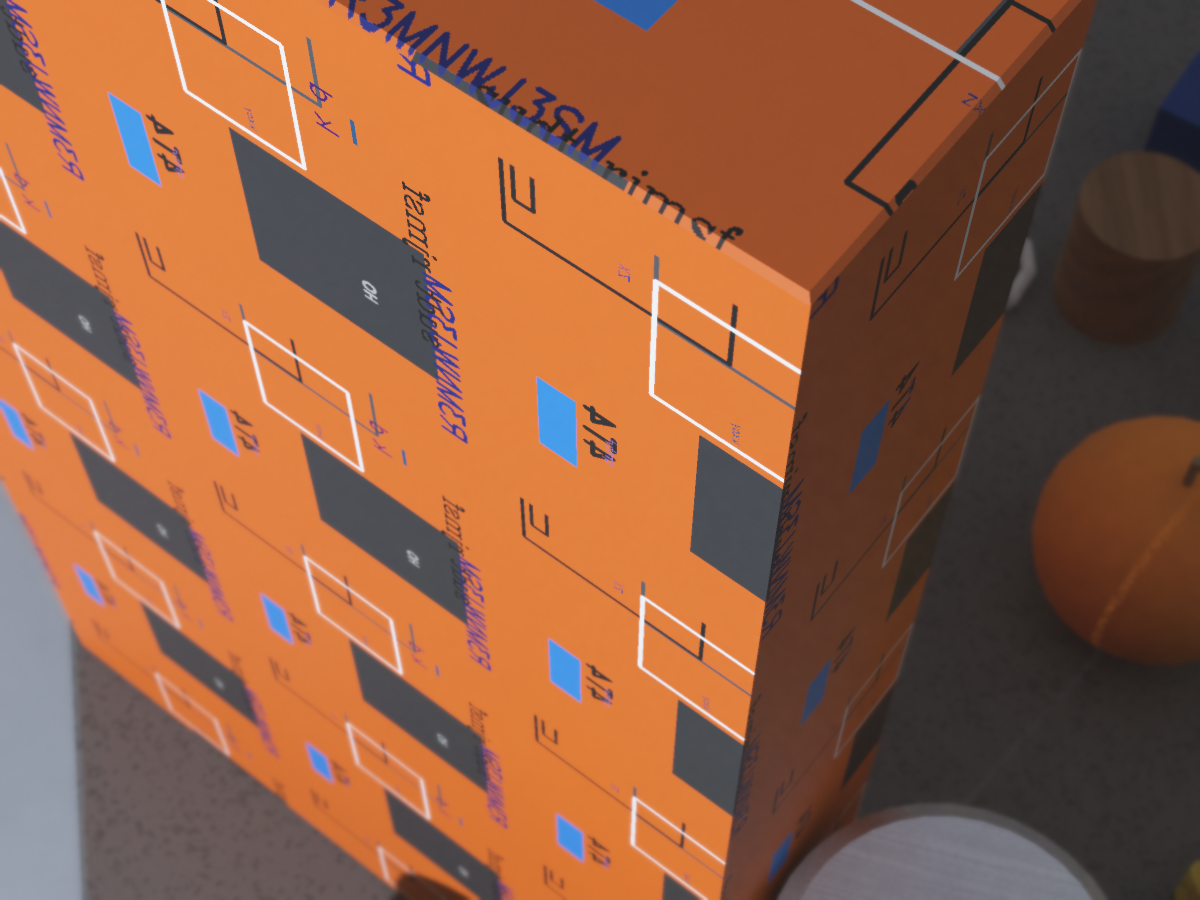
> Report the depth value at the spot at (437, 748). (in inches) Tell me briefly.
Maybe 15.1 inches.
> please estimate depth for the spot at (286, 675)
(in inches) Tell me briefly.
It's 16.4 inches away.
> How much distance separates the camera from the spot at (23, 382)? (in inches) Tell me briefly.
15.3 inches or so.
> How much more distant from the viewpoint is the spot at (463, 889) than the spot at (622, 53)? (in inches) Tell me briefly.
The gap is 9.4 inches.
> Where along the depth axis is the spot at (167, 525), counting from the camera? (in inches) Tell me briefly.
Its depth is about 15.5 inches.
